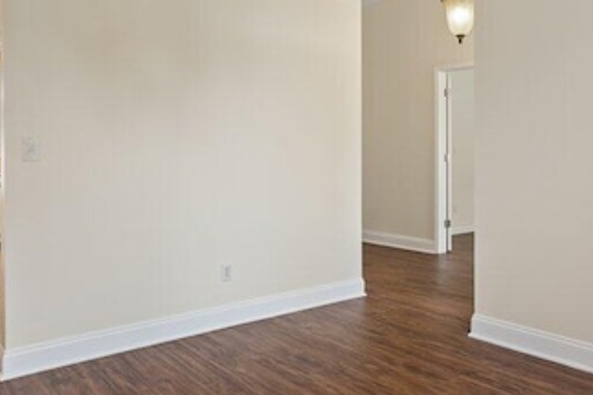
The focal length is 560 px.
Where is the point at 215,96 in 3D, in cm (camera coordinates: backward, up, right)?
(-376, 69, -53)

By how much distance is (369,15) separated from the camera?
6.98 m

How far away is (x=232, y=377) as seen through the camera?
3054 millimetres

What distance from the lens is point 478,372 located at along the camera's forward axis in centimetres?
302

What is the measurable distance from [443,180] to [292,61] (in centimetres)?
288

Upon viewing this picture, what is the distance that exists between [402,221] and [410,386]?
13.2ft

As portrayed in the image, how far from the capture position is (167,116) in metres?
3.57

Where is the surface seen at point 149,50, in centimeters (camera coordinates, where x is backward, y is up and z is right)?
(-346, 91, -89)

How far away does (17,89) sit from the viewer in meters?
3.05

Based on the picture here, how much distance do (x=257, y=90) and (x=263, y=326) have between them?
1.63m

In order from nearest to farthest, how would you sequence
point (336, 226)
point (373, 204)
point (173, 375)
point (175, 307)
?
point (173, 375)
point (175, 307)
point (336, 226)
point (373, 204)

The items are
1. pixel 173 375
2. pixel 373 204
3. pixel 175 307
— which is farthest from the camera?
pixel 373 204

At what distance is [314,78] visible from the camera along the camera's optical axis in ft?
13.9

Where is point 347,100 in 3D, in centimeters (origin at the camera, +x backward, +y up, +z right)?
(-444, 80, 42)

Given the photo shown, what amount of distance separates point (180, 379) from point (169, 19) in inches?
84.1

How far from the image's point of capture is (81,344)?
3349 mm

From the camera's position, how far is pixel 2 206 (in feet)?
10.1

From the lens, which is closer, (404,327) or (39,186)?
(39,186)

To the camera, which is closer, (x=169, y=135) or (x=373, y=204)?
(x=169, y=135)

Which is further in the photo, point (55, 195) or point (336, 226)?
point (336, 226)

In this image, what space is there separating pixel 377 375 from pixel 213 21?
2443 millimetres

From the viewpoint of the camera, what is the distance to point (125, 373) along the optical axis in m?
3.16

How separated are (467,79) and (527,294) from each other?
5.09m
